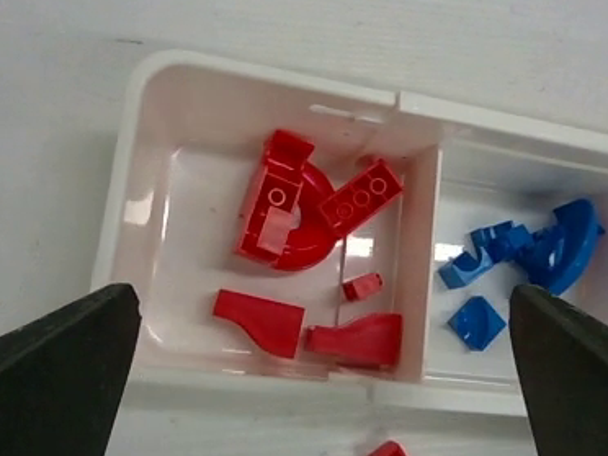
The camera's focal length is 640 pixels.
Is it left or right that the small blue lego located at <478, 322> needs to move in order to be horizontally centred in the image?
left
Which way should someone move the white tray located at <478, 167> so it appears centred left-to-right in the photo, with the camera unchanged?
left
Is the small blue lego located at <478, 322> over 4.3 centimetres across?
no
